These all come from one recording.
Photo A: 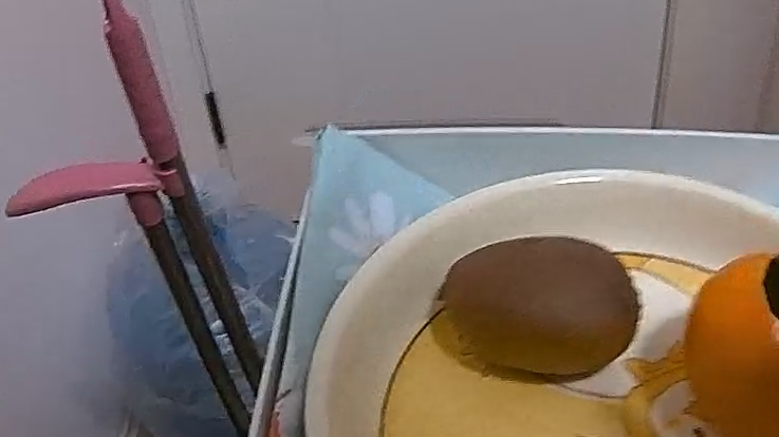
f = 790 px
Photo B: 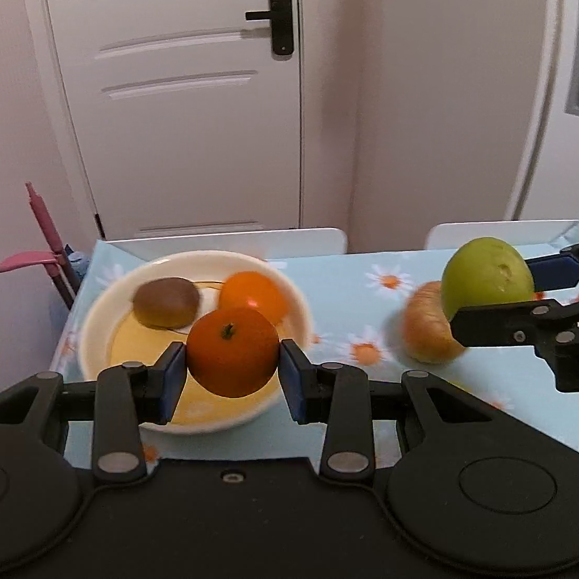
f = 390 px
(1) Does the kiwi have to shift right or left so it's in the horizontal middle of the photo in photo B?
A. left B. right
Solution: B. right
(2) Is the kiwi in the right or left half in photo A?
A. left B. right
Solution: B. right
